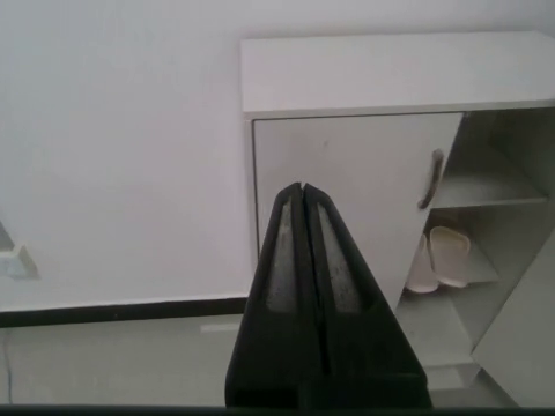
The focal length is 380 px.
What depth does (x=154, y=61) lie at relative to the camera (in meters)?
0.613

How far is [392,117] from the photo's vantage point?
0.408 meters

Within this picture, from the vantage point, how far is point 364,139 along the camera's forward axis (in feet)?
1.379

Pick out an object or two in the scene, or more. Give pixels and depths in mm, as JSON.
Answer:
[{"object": "cabinet", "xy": [424, 69], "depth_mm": 485}]

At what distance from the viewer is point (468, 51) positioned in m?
0.546

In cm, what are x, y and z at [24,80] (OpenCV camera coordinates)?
(-41.2, -20.9, 61.1)

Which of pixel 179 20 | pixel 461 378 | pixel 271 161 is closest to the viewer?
pixel 271 161

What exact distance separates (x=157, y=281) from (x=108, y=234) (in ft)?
0.618

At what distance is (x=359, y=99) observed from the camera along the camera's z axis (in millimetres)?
409

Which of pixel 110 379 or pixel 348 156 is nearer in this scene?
pixel 348 156

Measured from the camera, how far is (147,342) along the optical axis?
992 millimetres

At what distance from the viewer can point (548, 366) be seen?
0.668 metres

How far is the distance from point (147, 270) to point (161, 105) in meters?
0.444

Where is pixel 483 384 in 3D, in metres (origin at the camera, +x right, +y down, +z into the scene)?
(0.508, 0.434, 0.930)

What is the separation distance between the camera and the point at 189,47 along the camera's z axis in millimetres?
605

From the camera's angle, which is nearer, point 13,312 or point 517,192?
point 517,192

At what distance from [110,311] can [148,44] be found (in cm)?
71.2

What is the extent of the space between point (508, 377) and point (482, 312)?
0.425ft
